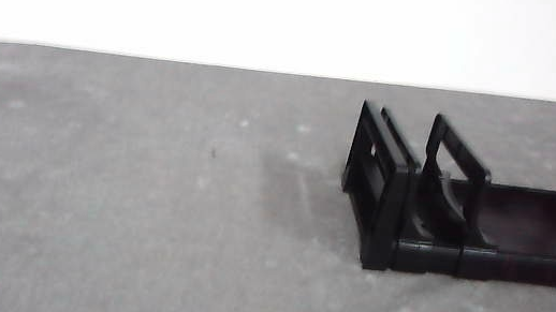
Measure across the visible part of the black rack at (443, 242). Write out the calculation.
Real span ≈ 9.3 cm
Opposite edges: (451, 274), (463, 140)
Apparent span = sqrt((463 - 451)^2 + (274 - 140)^2) = 135 px
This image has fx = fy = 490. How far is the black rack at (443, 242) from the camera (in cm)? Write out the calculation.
Distance from the camera = focal length * real span / apparent span = 490 * 9.3 / 135 = 33.8 cm
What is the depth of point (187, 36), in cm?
68.0
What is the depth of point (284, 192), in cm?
41.5
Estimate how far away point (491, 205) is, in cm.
41.4
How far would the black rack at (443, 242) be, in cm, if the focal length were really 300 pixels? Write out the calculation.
Distance from the camera = focal length * real span / apparent span = 300 * 9.3 / 135 = 20.7 cm
